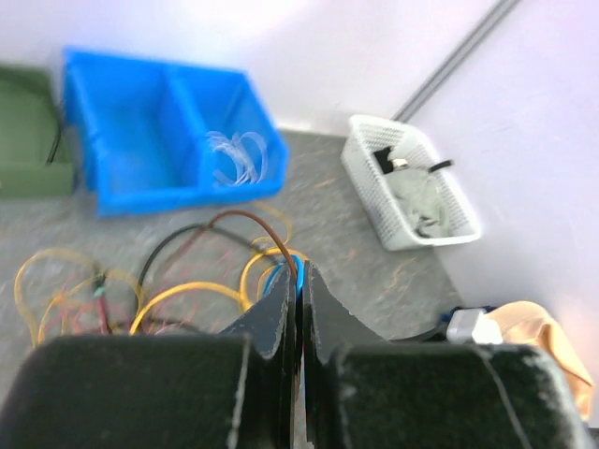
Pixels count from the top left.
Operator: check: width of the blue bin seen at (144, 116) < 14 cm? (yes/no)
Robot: no
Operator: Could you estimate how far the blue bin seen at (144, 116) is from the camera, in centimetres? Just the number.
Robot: 66.1
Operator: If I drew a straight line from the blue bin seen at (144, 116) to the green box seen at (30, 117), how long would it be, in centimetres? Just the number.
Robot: 17.1
